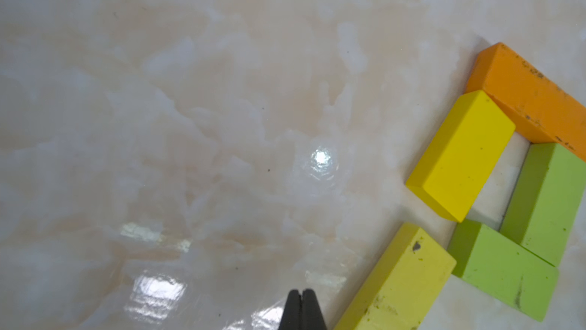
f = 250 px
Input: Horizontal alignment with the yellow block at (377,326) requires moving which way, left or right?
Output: right
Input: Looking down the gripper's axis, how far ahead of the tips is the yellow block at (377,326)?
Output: around 1.0 cm
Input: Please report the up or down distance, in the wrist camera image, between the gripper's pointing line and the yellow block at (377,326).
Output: down: 2.9 cm
